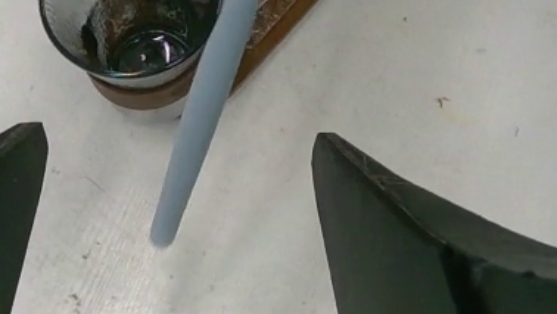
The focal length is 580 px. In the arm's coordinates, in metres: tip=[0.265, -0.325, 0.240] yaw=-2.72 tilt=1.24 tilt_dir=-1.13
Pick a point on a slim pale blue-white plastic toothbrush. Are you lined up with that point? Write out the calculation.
Slim pale blue-white plastic toothbrush: pixel (223, 52)
Spot straight below the gripper: (176, 141)
Error right in the picture ≈ 0.013 m
Error up in the picture ≈ 0.014 m
Picture right, in the arm's axes = (cos(yaw), sin(yaw)) = (cos(-2.72), sin(-2.72)) = (-0.912, -0.409)
Picture up, in the arm's axes = (-sin(yaw), cos(yaw)) = (0.409, -0.912)
Move = error right × picture right + error up × picture up = 0.013 × (-0.912, -0.409) + 0.014 × (0.409, -0.912) = (-0.006, -0.018) m
New position = tip + move = (0.265, -0.325) + (-0.006, -0.018) = (0.259, -0.343) m
Length of the move = √((-0.006)² + (-0.018)²) = 0.019 m
Lined up (within 0.02 m)? 0.019 < 0.02, so yes
